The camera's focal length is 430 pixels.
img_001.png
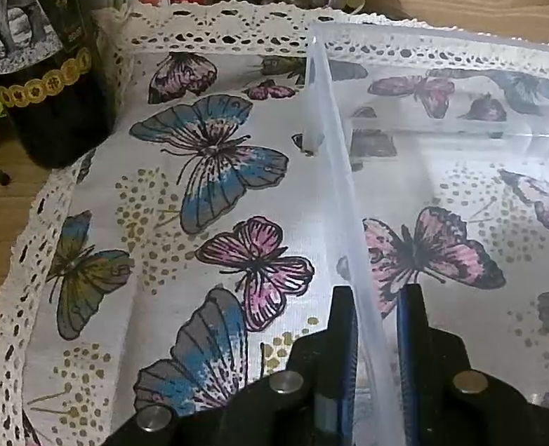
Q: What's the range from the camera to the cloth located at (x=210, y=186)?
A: 20.8 cm
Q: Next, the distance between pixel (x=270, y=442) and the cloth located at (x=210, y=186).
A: 15.5 cm
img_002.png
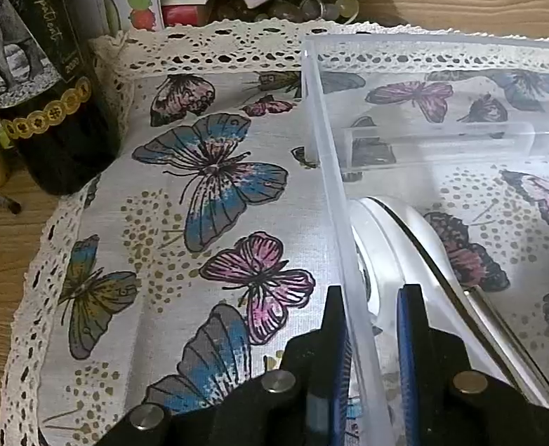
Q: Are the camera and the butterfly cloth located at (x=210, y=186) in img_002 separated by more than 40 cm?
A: no
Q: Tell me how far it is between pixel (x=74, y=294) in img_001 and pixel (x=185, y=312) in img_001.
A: 5.4 cm
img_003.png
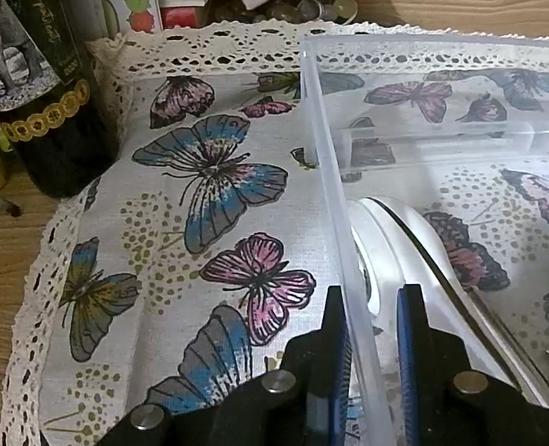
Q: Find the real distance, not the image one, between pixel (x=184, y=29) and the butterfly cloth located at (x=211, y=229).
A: 13.2 cm
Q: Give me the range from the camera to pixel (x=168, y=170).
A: 23.4 cm
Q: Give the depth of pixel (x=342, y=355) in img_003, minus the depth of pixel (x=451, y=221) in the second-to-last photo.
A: -10.5 cm
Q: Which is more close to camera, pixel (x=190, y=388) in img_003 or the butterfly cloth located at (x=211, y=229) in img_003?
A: pixel (x=190, y=388) in img_003
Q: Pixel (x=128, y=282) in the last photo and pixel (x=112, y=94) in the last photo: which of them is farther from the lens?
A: pixel (x=112, y=94) in the last photo
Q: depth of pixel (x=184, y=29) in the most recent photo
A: 24.7 cm
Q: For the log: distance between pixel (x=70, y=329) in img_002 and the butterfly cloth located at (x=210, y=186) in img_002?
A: 10.1 cm
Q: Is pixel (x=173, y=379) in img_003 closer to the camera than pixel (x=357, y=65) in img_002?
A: yes
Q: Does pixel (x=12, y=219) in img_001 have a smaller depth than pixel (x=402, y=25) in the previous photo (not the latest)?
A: yes
